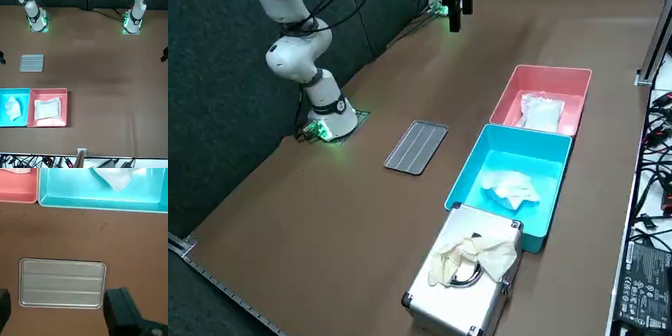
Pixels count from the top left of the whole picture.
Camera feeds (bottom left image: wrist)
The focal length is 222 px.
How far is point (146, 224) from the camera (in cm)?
59.5
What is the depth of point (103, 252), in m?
0.607
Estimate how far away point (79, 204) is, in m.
0.505
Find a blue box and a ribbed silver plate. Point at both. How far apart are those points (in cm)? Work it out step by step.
Blue box: at (116, 205), depth ~ 53.2 cm
Ribbed silver plate: at (62, 283), depth ~ 61.7 cm
Difference across the image ~ 24.8 cm
Depth difference = 61.7 - 53.2 = 8.5 cm
Distance = sqrt(difference across the image**2 + depth difference**2) = sqrt(24.8**2 + 8.5**2) = 26.2 cm
